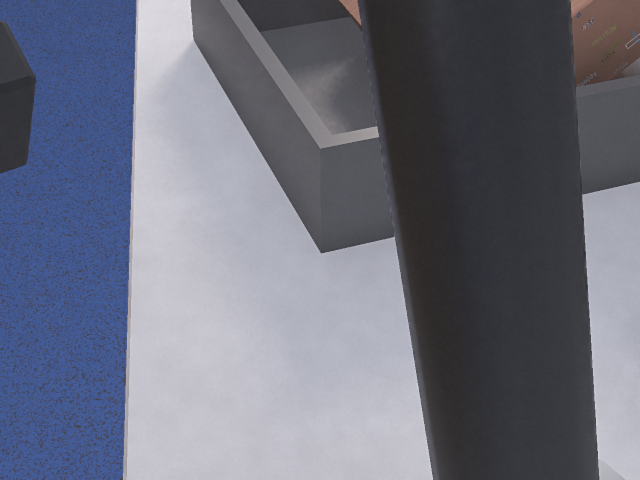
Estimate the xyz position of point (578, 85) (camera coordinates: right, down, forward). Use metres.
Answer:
(0.166, -0.099, 0.740)

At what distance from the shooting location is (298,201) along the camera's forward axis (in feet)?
2.375

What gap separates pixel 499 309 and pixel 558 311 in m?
0.017

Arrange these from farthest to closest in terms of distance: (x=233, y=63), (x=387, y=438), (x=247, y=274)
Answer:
(x=233, y=63), (x=247, y=274), (x=387, y=438)

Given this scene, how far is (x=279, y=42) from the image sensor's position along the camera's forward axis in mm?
915

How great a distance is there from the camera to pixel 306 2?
36.58 inches

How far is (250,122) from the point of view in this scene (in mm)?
801

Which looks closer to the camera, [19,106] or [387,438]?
[19,106]

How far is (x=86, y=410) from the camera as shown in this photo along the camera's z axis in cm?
189.5

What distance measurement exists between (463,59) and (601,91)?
475 millimetres

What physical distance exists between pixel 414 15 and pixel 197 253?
18.18 inches

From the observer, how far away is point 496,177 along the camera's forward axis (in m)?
0.269

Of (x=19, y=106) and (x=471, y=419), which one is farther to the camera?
(x=19, y=106)

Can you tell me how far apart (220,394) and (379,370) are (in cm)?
8.6

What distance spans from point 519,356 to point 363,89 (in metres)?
0.576

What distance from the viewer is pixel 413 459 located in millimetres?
567

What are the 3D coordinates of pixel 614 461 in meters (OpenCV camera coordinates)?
(0.144, 0.108, 0.565)

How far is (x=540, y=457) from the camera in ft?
1.026

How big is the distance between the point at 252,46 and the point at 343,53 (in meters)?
0.158

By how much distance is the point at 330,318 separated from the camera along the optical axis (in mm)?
652

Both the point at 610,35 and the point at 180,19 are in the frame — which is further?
the point at 180,19

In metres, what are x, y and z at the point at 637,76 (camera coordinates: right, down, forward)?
(0.198, -0.102, 0.720)

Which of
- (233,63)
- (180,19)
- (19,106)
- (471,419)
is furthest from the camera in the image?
(180,19)
